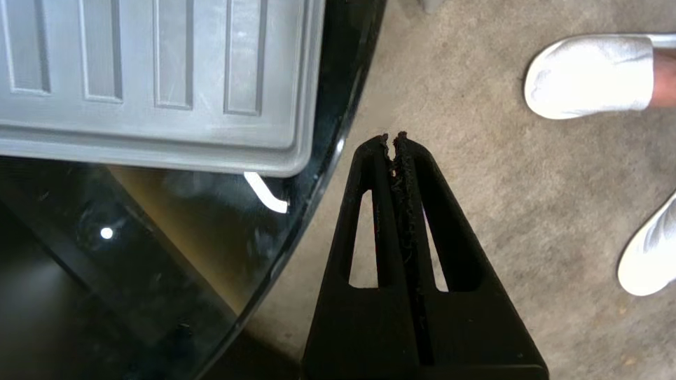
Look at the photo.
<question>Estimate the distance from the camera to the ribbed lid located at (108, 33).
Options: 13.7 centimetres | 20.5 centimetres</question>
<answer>20.5 centimetres</answer>
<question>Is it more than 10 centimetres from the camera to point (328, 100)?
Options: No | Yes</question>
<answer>Yes</answer>
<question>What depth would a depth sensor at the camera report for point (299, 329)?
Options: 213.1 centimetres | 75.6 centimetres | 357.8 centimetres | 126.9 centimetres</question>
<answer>75.6 centimetres</answer>
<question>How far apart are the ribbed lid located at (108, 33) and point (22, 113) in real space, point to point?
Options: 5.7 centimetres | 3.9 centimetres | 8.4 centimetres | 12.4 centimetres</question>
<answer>5.7 centimetres</answer>
